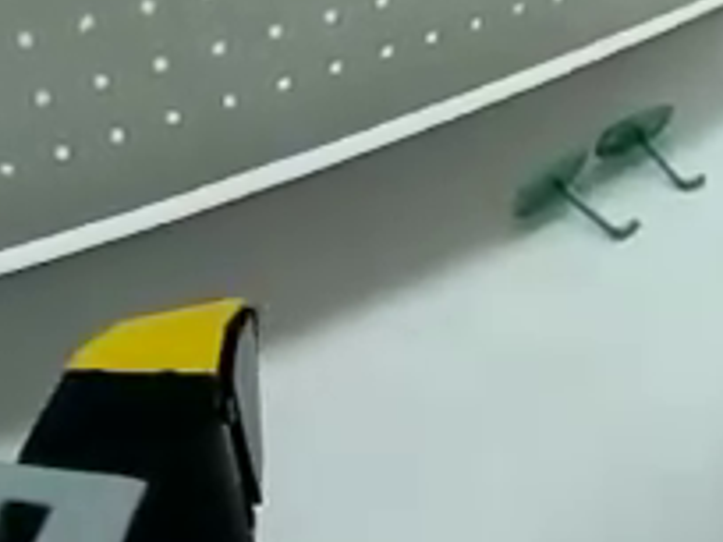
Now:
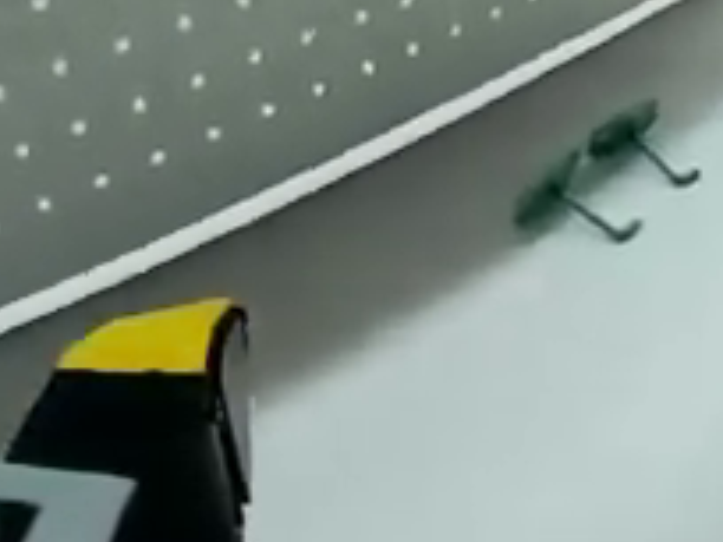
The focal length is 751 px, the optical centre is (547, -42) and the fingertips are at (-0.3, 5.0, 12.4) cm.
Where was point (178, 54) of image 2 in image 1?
[202, 21]
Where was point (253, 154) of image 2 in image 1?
[268, 124]
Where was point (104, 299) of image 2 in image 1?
[111, 253]
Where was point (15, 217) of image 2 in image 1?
[31, 162]
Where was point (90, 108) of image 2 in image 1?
[113, 63]
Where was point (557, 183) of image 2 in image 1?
[562, 178]
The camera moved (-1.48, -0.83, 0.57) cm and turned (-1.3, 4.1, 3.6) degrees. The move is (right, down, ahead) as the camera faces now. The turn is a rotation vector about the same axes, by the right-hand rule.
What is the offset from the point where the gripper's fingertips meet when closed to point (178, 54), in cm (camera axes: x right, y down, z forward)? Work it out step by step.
Match in image 1: (202, 21)
Lens distortion: too large to triangulate
Depth ≈ 26.0 cm
Right of the camera ≈ -14.0 cm
Down from the camera ≈ 3.7 cm
Offset = (right, down, depth) − fingertips = (-14.0, 3.7, 26.0) − (-0.3, 5.0, 12.4) = (-13.7, -1.3, 13.6) cm
If I closed now, would that point be between the fingertips? no
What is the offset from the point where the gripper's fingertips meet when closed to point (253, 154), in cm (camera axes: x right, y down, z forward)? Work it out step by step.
Match in image 1: (268, 124)
Lens distortion: too large to triangulate
Depth ≈ 29.5 cm
Right of the camera ≈ -12.5 cm
Down from the camera ≈ 8.4 cm
Offset = (right, down, depth) − fingertips = (-12.5, 8.4, 29.5) − (-0.3, 5.0, 12.4) = (-12.2, 3.4, 17.1) cm
If I closed now, would that point be between the fingertips? no
